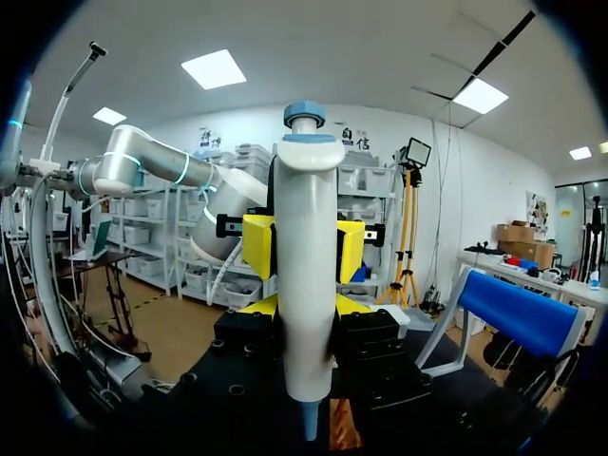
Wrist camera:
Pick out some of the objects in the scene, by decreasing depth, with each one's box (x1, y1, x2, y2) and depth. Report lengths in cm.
1. clear plastic storage bin: [139, 256, 163, 276]; 210.3 cm
2. white storage shelf: [174, 186, 270, 309]; 205.3 cm
3. clear plastic storage bin: [184, 269, 207, 294]; 201.3 cm
4. clear plastic storage bin: [186, 202, 204, 222]; 199.0 cm
5. clear plastic storage bin: [146, 200, 164, 219]; 197.0 cm
6. clear plastic storage bin: [178, 238, 197, 259]; 195.4 cm
7. clear plastic storage bin: [233, 158, 269, 183]; 192.3 cm
8. clear plastic storage bin: [224, 278, 262, 309]; 191.3 cm
9. clear plastic storage bin: [365, 168, 392, 198]; 178.0 cm

